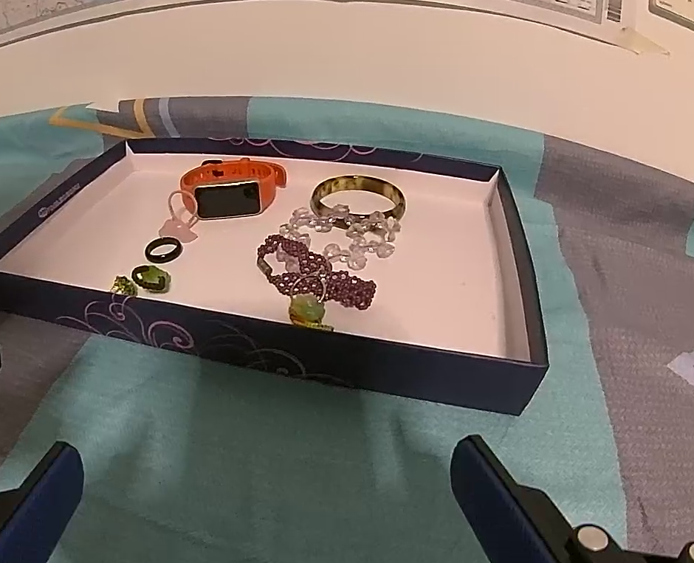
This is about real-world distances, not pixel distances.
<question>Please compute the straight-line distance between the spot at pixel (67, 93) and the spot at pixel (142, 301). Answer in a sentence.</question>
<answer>It comes to 38.2 cm.</answer>
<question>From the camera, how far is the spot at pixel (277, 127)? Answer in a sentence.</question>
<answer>The camera is 37.1 cm from the spot at pixel (277, 127).</answer>
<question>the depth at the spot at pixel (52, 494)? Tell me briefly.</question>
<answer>7.5 cm or so.</answer>
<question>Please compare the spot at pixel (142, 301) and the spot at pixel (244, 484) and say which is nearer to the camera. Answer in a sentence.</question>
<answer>I'd say the spot at pixel (244, 484).</answer>
